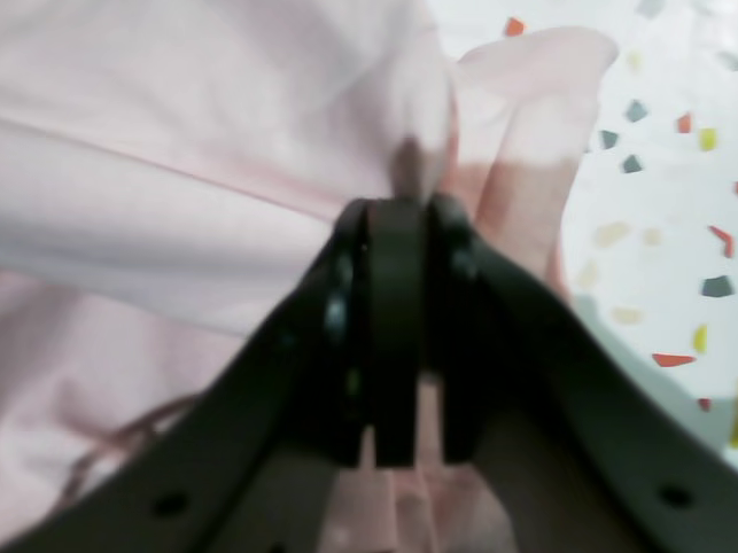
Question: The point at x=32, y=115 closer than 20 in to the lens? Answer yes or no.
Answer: yes

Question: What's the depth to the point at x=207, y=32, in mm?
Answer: 189 mm

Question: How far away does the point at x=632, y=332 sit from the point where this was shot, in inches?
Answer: 7.8 in

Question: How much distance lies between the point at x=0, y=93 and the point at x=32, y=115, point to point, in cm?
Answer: 1.3 cm

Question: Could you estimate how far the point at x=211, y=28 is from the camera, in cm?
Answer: 18.9 cm

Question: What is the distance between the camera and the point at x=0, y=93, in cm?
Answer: 19.7 cm

